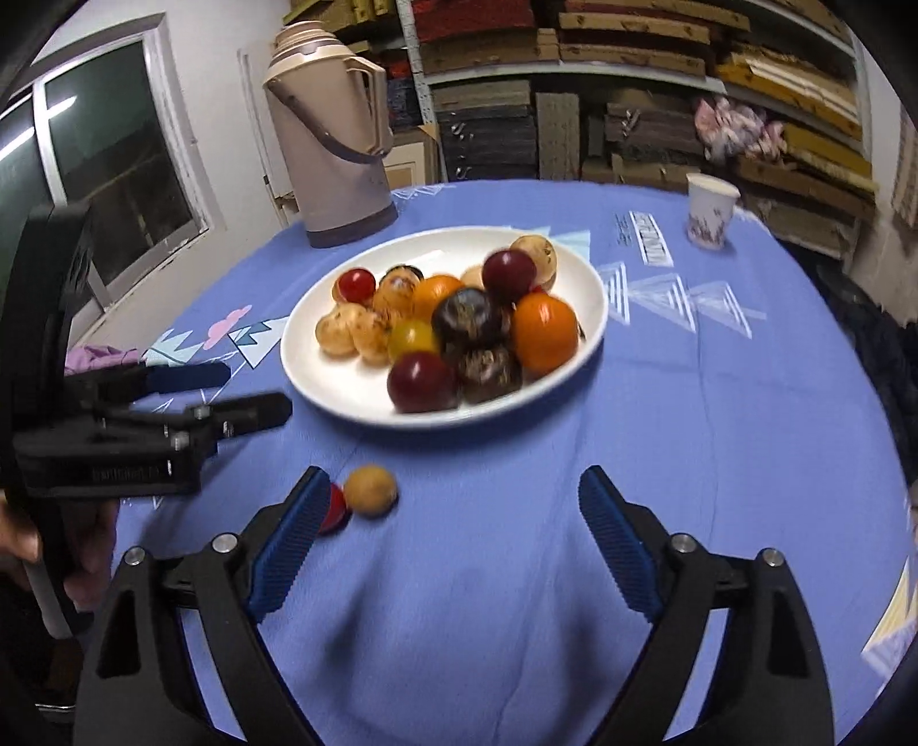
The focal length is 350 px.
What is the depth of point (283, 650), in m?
0.126
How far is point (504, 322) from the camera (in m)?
0.221
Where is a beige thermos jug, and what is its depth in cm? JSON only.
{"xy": [326, 94], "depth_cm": 34.3}
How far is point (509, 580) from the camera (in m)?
0.146
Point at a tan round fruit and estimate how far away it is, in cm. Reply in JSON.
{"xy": [371, 490], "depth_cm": 17.0}
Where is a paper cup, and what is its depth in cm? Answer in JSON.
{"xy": [712, 198], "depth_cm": 29.0}
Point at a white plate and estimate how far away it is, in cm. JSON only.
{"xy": [349, 389], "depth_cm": 24.5}
